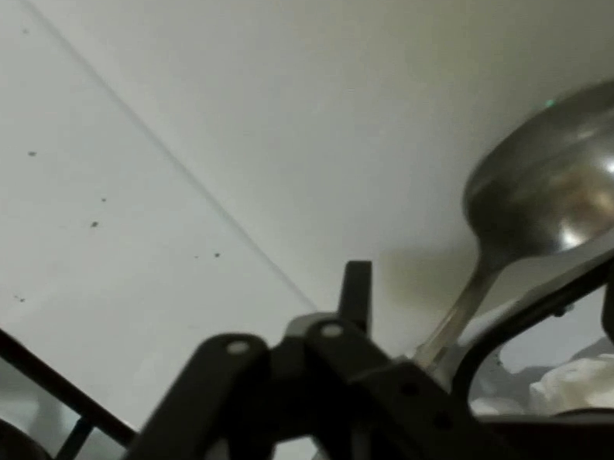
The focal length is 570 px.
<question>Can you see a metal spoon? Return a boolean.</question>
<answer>True</answer>
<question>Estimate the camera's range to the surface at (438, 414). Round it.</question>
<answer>9 cm</answer>
